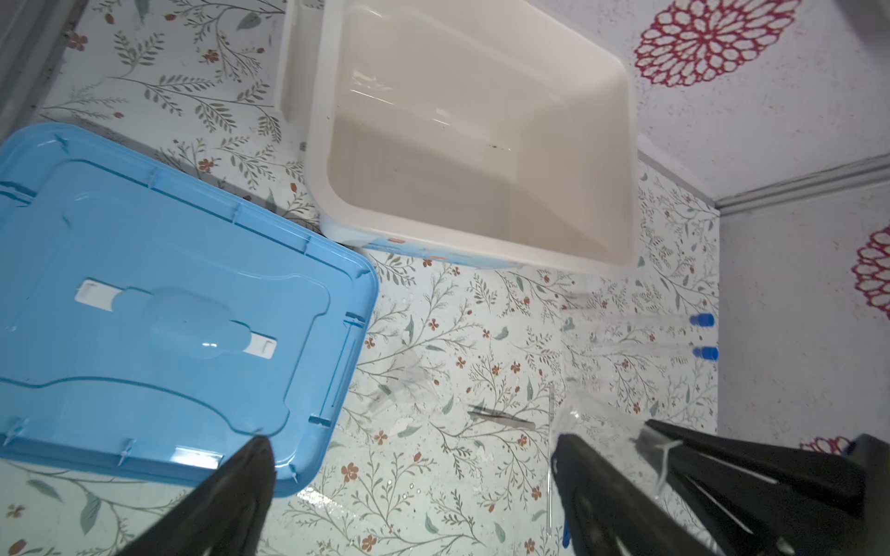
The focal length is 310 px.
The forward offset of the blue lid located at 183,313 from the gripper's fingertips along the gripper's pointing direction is 19.1 centimeters.
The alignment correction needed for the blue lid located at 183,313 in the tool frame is 22.0 centimeters to the left and 7.6 centimeters down.
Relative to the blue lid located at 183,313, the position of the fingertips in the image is lower.
